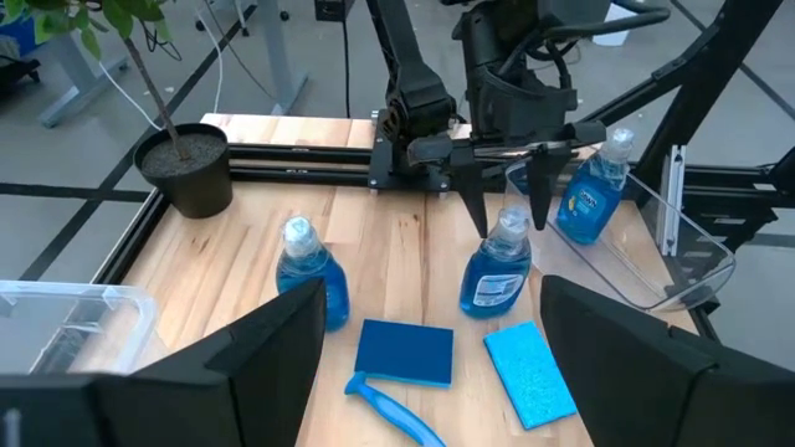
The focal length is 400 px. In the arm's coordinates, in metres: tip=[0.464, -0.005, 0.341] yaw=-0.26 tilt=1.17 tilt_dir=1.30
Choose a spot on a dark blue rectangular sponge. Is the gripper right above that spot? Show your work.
Dark blue rectangular sponge: pixel (404, 354)
Where the gripper would land: below the image
Error right in the image ≈ 0.000 m
Error up in the image ≈ 0.161 m
Image right, in the arm's axes = (cos(yaw), sin(yaw)) = (cos(-0.26), sin(-0.26)) = (0.966, -0.257)
Image up, in the arm's axes = (-sin(yaw), cos(yaw)) = (0.257, 0.966)
Move = error right × image right + error up × image up = 0.000 × (0.966, -0.257) + 0.161 × (0.257, 0.966) = (0.041, 0.156) m
Goal = tip + move = (0.464, -0.005) + (0.041, 0.156) = (0.505, 0.151) m
Distance to move = √(0.041² + 0.156²) = 0.161 m
Lined up (within 0.02 m)? 0.161 ≥ 0.02, so no
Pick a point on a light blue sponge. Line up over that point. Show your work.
Light blue sponge: pixel (519, 353)
Where the gripper would land: below the image
Error right in the image ≈ 0.127 m
Error up in the image ≈ 0.163 m
Image right, in the arm's axes = (cos(yaw), sin(yaw)) = (cos(-0.26), sin(-0.26)) = (0.966, -0.257)
Image up, in the arm's axes = (-sin(yaw), cos(yaw)) = (0.257, 0.966)
Move = error right × image right + error up × image up = 0.127 × (0.966, -0.257) + 0.163 × (0.257, 0.966) = (0.165, 0.125) m
Goal = tip + move = (0.464, -0.005) + (0.165, 0.125) = (0.629, 0.120) m
Distance to move = √(0.165² + 0.125²) = 0.207 m
Lined up before the move (within 0.02 m)? 0.207 ≥ 0.02, so no
